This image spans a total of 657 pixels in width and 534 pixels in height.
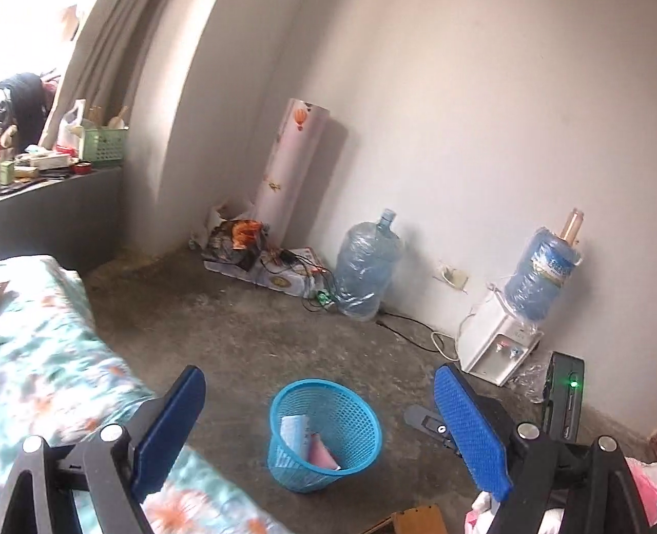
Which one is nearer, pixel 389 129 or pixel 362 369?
pixel 362 369

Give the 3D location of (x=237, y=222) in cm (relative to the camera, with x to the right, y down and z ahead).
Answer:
(-39.2, -19.5, 131.8)

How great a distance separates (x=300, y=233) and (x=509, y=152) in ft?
3.704

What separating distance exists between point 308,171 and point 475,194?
80.7 cm

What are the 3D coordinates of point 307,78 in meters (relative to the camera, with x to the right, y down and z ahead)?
(-0.100, -0.932, 1.361)

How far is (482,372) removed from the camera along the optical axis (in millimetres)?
1337

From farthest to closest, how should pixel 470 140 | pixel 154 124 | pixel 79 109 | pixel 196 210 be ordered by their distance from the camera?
pixel 196 210, pixel 470 140, pixel 154 124, pixel 79 109

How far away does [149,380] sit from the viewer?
29.39 inches

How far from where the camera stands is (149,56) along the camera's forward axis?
2.975 feet

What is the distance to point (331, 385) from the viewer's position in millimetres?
718

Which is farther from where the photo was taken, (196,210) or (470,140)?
(196,210)

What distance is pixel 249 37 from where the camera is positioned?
106.3cm

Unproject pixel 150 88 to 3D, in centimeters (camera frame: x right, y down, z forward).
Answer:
(-69.3, -71.6, 95.2)

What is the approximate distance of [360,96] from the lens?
4.356 ft

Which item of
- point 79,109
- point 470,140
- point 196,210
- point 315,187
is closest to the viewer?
point 79,109

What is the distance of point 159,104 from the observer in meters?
0.966

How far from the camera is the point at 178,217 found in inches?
50.63

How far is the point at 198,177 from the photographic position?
1297mm

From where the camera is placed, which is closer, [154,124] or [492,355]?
[154,124]

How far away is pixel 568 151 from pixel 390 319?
125.9 centimetres

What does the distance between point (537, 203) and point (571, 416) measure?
1433 mm

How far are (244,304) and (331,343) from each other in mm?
380

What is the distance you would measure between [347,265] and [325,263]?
10.88 inches
